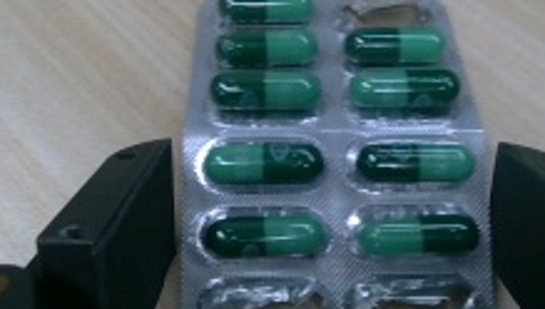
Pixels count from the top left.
Not the pixel distance, the real one: how far is the spot at pixel [337, 295] from the blister pack at [337, 175]? It comes to 2.1 centimetres.
Not the pixel distance, the real one: how far is the spot at pixel [294, 148] from the spot at pixel [289, 292]? It comes to 2.5 centimetres.
Not the pixel distance, the real one: how far is the spot at pixel [120, 208] from the spot at pixel [389, 13]? It comes to 7.5 centimetres.
Not the pixel distance, the real one: how far is the spot at pixel [113, 305] from the spot at pixel [140, 200]? It comes to 1.5 centimetres.
I'd like the distance from the camera to the blister pack at [337, 175]. I'd say 9.9 centimetres.
Would you say the spot at pixel [120, 208] or the spot at pixel [294, 148] is farther from the camera? The spot at pixel [294, 148], by depth.
How much further from the camera does the spot at pixel [337, 295] appear to be than the spot at pixel [140, 200]? Depth difference is 2.1 centimetres.
Find the distance between the spot at pixel [113, 305] and the camera. Around 6.6 centimetres.
